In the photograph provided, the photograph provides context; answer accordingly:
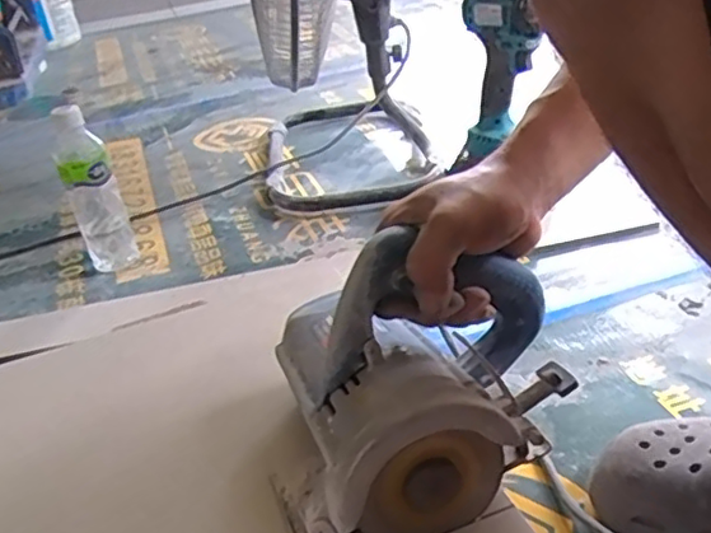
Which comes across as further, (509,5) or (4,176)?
(4,176)

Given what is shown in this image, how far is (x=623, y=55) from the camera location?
29.5cm

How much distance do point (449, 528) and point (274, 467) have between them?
0.452 ft

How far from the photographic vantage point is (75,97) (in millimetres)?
1645

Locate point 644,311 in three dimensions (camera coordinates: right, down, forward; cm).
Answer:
(28.8, 4.5, 70.9)

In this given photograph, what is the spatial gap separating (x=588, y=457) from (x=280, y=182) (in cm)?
62.4

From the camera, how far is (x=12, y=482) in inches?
20.74

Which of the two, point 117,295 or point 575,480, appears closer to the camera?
point 575,480

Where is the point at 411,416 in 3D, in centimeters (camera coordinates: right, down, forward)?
(3.1, 8.4, 39.3)

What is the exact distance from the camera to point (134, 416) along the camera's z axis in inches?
22.73

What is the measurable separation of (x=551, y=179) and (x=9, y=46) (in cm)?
103.9

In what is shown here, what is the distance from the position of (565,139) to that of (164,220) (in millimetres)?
704

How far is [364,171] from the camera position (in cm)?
110.4

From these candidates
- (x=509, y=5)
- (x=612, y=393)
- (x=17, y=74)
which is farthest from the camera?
(x=17, y=74)

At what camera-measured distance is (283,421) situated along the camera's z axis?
552 millimetres

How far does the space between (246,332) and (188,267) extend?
0.883 ft

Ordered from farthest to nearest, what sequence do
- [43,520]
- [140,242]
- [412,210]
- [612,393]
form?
[140,242] > [612,393] > [43,520] > [412,210]

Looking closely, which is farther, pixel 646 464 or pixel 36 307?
pixel 36 307

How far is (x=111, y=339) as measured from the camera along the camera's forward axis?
26.58 inches

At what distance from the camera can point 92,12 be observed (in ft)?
7.622

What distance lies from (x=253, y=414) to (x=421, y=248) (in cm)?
23.1

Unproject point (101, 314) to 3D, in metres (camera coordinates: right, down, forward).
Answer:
(-0.275, 0.054, 0.785)

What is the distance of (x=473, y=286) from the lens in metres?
0.439
